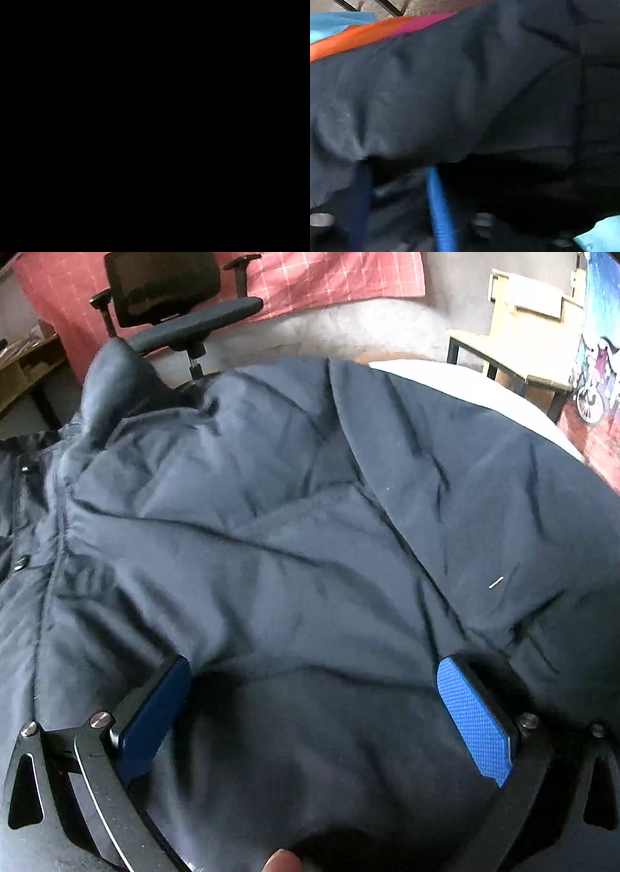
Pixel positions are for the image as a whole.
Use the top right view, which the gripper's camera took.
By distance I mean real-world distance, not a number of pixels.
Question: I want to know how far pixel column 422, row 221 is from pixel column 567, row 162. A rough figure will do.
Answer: 66 mm

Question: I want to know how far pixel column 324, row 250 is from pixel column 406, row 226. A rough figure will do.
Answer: 54 mm

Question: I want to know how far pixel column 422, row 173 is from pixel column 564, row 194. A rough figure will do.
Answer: 61 mm

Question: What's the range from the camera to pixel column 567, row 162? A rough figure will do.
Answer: 102 mm

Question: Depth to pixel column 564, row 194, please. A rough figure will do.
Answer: 102 mm

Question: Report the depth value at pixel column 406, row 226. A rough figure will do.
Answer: 114 mm

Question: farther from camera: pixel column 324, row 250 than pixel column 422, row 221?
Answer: no

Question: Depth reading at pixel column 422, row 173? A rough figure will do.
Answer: 116 mm

